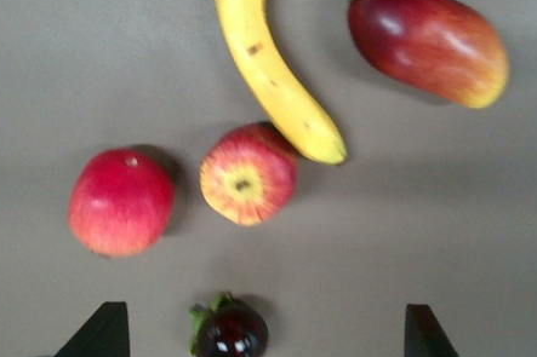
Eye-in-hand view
### Does nudging the apple on its right side, as the camera sees it, move it closer or farther, relative to the plain red round fruit at x=120, y=202?
closer

### Does the right half of the photo contain less or more of the oblong red-and-yellow fruit at x=428, y=40 than the left half?
more

### A scanner reads this picture one horizontal line at a time, beginning with the top line. Which of the banana or the small dark fruit at x=229, y=337 does it reach first?
the banana

### If a bug swapped left and right in a detector, which object would it wrongly call the right one, the small dark fruit at x=229, y=337 or the oblong red-and-yellow fruit at x=428, y=40?
the small dark fruit

### If the robot clears objects from right to left in the image, which does it pick first, the plain red round fruit at x=120, y=202 or the apple?
the apple

